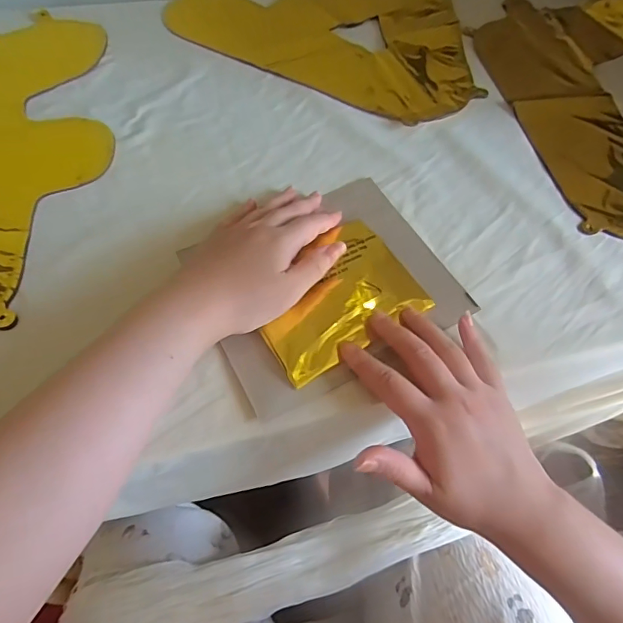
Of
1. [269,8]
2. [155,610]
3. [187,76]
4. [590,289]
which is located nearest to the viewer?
[590,289]

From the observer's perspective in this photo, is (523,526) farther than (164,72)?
No

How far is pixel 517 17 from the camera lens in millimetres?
593

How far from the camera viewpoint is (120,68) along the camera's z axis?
1.651ft

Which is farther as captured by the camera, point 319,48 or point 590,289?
point 319,48

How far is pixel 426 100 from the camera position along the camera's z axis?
1.647 ft

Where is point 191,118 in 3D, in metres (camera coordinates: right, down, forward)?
(-0.123, -0.198, 0.475)

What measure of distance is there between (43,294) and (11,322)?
29 mm

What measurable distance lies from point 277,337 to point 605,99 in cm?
48.4

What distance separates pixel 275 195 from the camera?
0.42m

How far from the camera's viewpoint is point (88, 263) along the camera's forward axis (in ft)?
1.25

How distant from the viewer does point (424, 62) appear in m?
0.53

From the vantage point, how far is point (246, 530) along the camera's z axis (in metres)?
0.85

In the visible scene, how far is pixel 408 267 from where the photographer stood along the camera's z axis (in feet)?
1.27

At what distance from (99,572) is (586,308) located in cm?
51.2

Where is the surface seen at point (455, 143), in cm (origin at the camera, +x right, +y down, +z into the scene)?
(14.8, -17.4, 47.5)

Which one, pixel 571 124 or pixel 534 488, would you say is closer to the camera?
pixel 534 488

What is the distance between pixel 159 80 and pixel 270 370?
35.8 centimetres

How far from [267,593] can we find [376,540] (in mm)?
118

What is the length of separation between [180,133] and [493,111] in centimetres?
33.7

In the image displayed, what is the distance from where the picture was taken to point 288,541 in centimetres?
51.8

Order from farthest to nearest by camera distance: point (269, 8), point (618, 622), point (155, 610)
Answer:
point (269, 8), point (155, 610), point (618, 622)

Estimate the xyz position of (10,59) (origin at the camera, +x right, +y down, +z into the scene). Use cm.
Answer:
(-32.8, -27.5, 50.4)
